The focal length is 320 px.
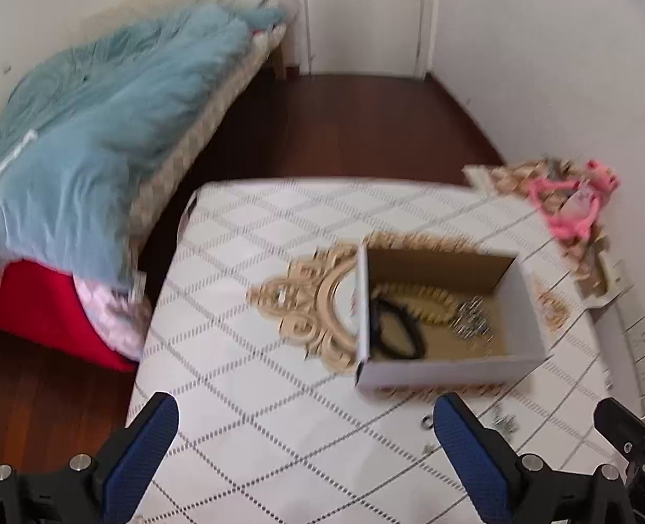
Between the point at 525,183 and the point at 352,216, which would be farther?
the point at 525,183

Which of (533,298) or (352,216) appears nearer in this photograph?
(533,298)

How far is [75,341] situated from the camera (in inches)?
18.90

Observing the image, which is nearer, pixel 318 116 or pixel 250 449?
pixel 250 449

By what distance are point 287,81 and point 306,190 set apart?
6.526 feet

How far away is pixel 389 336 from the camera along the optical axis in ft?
1.050

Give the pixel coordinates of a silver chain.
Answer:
(473, 316)

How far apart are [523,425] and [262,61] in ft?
4.831

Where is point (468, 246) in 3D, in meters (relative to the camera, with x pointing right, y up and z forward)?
(0.199, 0.025, 0.404)

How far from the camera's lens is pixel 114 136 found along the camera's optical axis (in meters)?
0.399

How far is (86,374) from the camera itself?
72.1 centimetres

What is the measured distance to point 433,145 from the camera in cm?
144.9

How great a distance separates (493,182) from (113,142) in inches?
37.74

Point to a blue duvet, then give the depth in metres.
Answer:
(83,157), 0.341 metres

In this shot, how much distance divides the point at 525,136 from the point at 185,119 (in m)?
1.209

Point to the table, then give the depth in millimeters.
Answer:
(301,444), 253 millimeters

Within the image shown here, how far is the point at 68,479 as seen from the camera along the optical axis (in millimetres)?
44

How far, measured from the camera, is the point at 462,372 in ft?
0.820

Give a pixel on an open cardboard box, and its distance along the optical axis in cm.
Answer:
(447, 368), 23.9 cm

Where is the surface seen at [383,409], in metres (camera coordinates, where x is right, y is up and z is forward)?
(0.060, -0.136, 0.274)

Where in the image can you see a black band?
(397,326)

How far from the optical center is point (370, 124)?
1.560m
